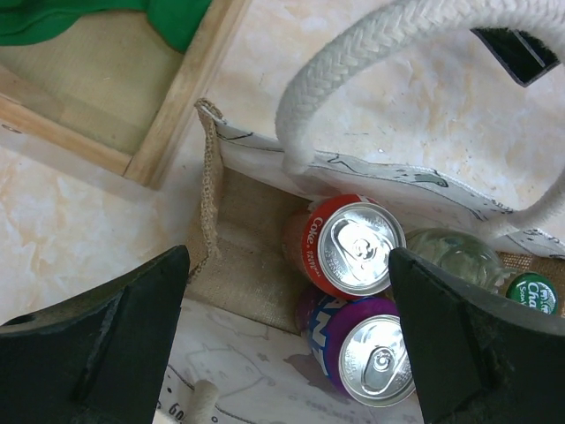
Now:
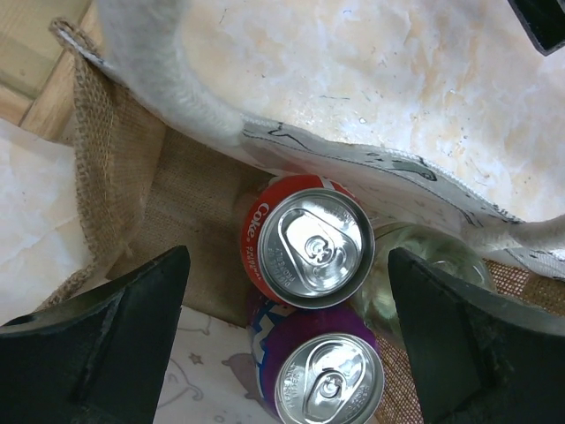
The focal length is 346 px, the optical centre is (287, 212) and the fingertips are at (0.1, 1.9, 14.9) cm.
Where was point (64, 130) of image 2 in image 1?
[152, 177]
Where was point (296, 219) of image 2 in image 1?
[344, 227]
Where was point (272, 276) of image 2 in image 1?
[329, 272]
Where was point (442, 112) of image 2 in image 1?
[448, 138]
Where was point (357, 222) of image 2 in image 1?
[391, 226]
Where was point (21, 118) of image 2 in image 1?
[125, 170]
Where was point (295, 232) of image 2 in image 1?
[344, 237]
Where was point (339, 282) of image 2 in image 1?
[381, 273]
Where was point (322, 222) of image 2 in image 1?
[364, 228]
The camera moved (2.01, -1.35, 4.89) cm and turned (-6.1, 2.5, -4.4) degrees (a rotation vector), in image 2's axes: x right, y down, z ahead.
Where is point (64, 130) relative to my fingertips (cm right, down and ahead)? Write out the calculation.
In image 1: (152, 177)
Lens distortion: small
Without the rotation = (152, 177) rotated by (6.1, -2.5, 4.4) degrees = (136, 127)
Disparity in x = 136 − 64 = 72 px
Pixels from centre = 136 − 287 = -151 px
Depth = (focal length × move right − pixels from centre × move ahead) ÷ disparity = (346 × 2.01 − (-151) × 4.89) ÷ 72 = (695.46 − (-738.39)) ÷ 72 = 1433.85 ÷ 72 = 19.9 cm
Right of the camera ≈ -13.0 cm
Down from the camera ≈ -4.8 cm
From the fingertips = (right, down, depth) − fingertips = (-13.0, -4.8, 19.9) − (0.1, 1.9, 14.9) = (-13.1, -6.7, 5.0) cm
Would closing now pinch that exact spot? no
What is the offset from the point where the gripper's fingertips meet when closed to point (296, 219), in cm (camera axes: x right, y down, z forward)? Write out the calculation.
In image 1: (344, 227)
Lens distortion: small
Without the rotation = (344, 227) rotated by (6.1, -2.5, 4.4) degrees = (329, 194)
Disparity in x = 329 − 296 = 33 px
Pixels from centre = 329 − 287 = 42 px
Depth = (focal length × move right − pixels from centre × move ahead) ÷ disparity = (346 × 2.01 − 42 × 4.89) ÷ 33 = (695.46 − 205.38) ÷ 33 = 490.08 ÷ 33 = 14.9 cm
Right of the camera = (x − centre x) × depth ÷ focal length = (296 − 287) × 14.9 ÷ 346 = 0.4 cm
Down from the camera = (y − centre y) × depth ÷ focal length = (219 − 212) × 14.9 ÷ 346 = 0.3 cm
From the fingertips = (right, down, depth) − fingertips = (0.4, 0.3, 14.9) − (0.1, 1.9, 14.9) = (0.3, -1.6, 0.0) cm
Would closing now pinch that exact spot? maybe
